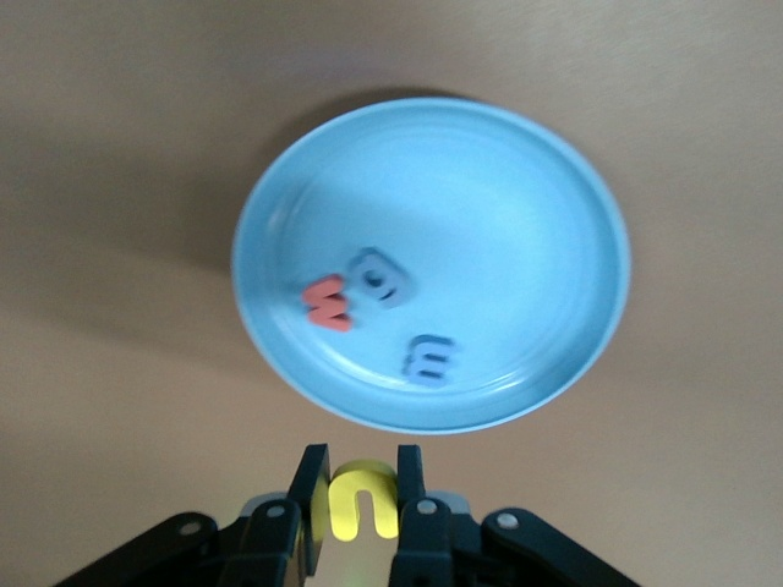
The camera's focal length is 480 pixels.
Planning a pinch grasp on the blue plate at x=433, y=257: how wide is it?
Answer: Approximately 19.4 centimetres
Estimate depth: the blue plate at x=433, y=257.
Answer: Approximately 25.1 centimetres
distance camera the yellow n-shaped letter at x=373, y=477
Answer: Approximately 14.7 centimetres
